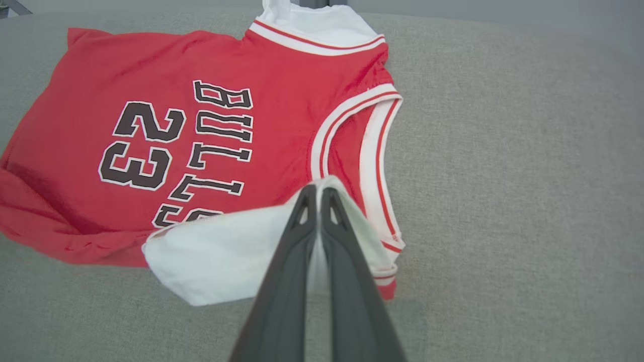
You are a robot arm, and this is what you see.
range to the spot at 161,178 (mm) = 230
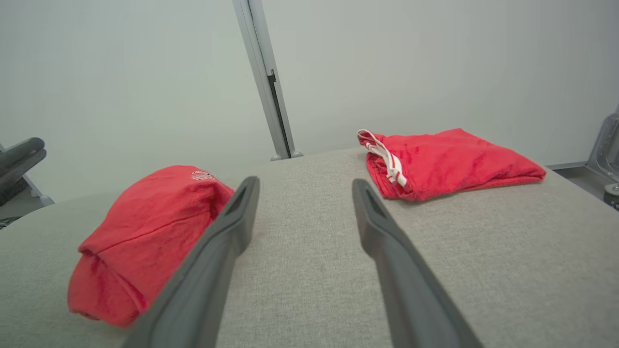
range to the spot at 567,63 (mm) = 602
